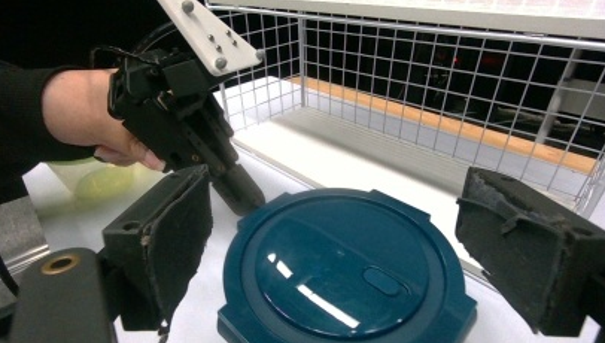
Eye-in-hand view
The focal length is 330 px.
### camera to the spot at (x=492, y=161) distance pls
Roughly 409 mm.

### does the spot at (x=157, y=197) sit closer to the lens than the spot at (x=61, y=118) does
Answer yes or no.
Yes.

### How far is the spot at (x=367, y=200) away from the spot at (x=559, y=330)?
Roughly 166 mm.

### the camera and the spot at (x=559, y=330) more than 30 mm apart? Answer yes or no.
Yes.

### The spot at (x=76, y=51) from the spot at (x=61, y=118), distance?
Roughly 924 mm.

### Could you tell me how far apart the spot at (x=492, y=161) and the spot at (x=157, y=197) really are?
Roughly 432 mm.

